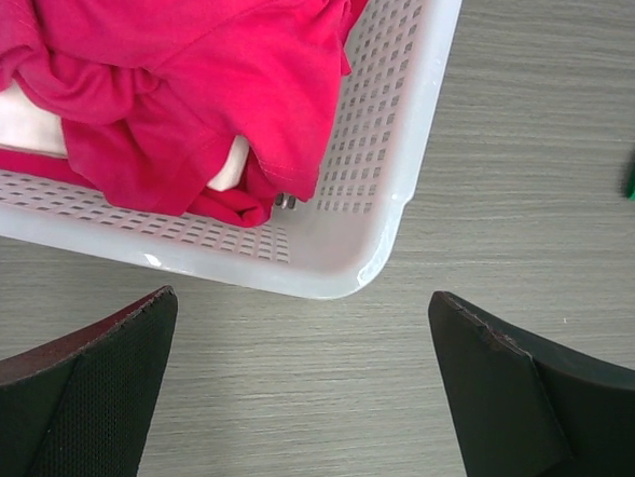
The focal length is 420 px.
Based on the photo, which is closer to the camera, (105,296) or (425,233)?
(105,296)

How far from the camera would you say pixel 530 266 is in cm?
35.4

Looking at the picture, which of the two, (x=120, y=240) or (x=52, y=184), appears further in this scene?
(x=52, y=184)

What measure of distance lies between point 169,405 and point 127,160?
0.184 metres

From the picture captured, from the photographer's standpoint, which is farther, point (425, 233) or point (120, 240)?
point (425, 233)

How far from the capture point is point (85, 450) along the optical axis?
3.39 inches

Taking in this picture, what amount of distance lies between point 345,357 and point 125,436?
242 mm

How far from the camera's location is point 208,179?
9.71 inches

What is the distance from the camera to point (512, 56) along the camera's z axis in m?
0.345

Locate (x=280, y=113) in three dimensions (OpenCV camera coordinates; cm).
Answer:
(-2.0, -6.6, 22.7)

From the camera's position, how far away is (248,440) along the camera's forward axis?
32.3 centimetres

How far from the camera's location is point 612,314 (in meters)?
0.369

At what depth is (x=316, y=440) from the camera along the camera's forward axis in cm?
33.1

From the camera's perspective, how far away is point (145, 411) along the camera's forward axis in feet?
0.388

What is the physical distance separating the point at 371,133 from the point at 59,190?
18.3 centimetres

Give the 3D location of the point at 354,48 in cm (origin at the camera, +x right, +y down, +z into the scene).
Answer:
(2.5, -13.2, 29.5)

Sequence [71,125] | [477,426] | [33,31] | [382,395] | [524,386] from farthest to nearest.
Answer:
[382,395], [71,125], [33,31], [477,426], [524,386]

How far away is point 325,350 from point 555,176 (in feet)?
0.790

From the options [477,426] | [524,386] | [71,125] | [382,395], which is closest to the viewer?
[524,386]

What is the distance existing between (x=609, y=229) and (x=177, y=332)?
0.370m

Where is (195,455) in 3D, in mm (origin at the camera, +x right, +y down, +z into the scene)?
(-93, 165, 317)

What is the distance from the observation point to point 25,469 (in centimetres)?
6.8
